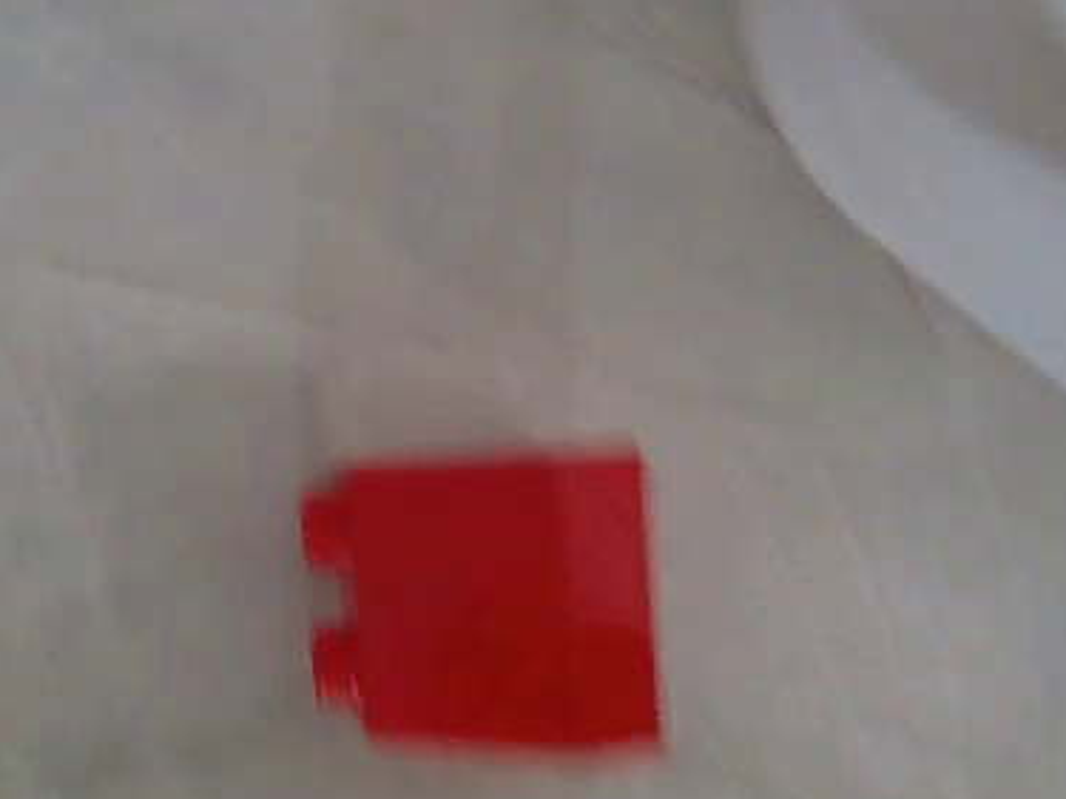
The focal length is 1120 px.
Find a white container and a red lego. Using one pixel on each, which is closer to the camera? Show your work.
White container: pixel (973, 214), depth ≈ 14.6 cm
Red lego: pixel (490, 598), depth ≈ 11.6 cm
Compare the depths: 11.6 < 14.6
Answer: red lego
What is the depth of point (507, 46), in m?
0.142
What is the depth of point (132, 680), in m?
0.137
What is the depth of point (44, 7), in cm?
13.3
